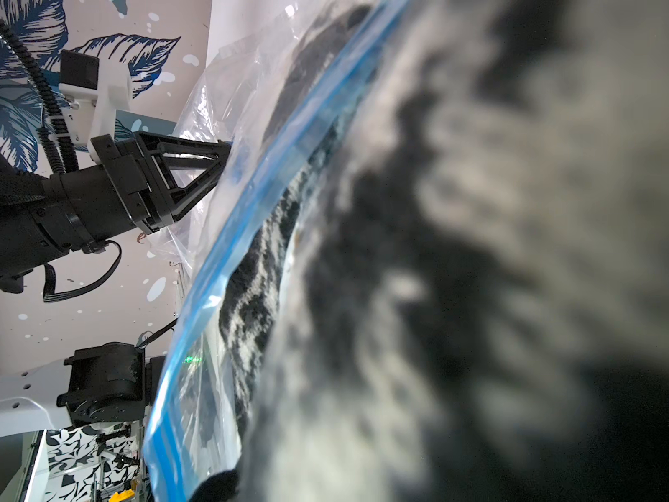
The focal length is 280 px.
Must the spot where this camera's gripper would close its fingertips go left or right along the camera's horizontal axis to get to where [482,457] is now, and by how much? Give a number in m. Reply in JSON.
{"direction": "right", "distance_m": 0.026}

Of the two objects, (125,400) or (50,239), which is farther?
(125,400)

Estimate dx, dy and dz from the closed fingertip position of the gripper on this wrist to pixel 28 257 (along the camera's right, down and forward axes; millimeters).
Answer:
(-202, -46, 84)

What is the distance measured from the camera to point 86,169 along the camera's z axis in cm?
18.9

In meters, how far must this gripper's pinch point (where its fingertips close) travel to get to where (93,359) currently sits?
0.40

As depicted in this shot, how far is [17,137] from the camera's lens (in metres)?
0.44

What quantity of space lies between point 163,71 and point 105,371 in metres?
0.48

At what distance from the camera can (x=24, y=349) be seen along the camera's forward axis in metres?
0.56

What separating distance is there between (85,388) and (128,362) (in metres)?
0.05

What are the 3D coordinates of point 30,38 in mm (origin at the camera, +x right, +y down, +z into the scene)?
(-459, -299, 405)

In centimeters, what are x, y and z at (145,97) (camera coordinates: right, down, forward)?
(-34.9, -26.4, 50.3)

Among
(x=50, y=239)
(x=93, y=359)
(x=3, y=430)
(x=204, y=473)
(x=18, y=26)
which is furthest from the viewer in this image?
(x=18, y=26)

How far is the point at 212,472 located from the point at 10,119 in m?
0.65

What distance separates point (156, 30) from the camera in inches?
18.75

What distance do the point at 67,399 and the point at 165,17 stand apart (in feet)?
1.84

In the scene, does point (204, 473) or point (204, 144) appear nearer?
point (204, 473)

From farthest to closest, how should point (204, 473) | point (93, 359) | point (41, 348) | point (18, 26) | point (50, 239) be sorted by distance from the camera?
point (41, 348) > point (18, 26) > point (93, 359) > point (50, 239) > point (204, 473)

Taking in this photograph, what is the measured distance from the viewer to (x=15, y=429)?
0.28 meters

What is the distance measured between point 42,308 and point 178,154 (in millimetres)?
596

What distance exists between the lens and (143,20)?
46.3 cm

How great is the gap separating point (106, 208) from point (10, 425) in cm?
26.9

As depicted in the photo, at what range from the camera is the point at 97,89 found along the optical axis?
200 millimetres

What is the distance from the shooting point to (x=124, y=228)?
0.670 feet

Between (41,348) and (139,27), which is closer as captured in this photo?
(139,27)

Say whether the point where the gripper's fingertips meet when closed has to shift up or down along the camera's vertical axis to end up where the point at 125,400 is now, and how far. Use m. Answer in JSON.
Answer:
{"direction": "down", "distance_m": 0.119}

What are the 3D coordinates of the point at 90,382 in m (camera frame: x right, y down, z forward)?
(-0.288, 0.144, 0.321)

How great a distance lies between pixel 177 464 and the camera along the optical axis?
0.395ft
